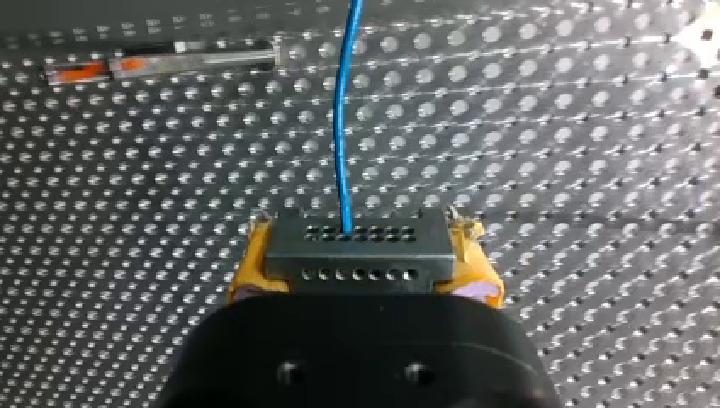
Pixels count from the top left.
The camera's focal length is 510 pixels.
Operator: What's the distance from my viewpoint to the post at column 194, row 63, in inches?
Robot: The depth is 13.8 in.
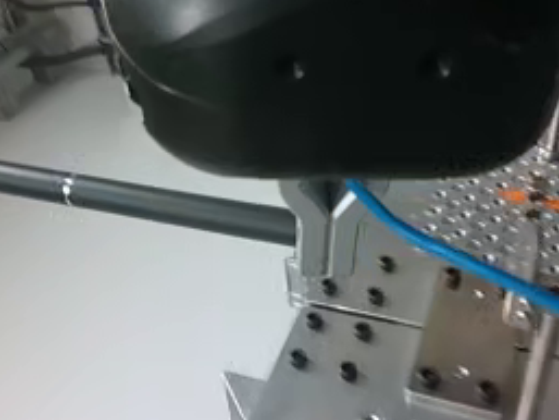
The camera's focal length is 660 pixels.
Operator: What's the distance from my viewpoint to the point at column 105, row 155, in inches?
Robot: The depth is 73.2 in.
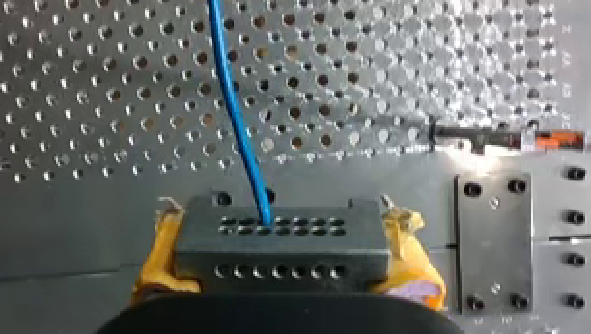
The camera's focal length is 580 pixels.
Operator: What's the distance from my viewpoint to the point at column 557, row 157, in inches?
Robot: The depth is 16.7 in.
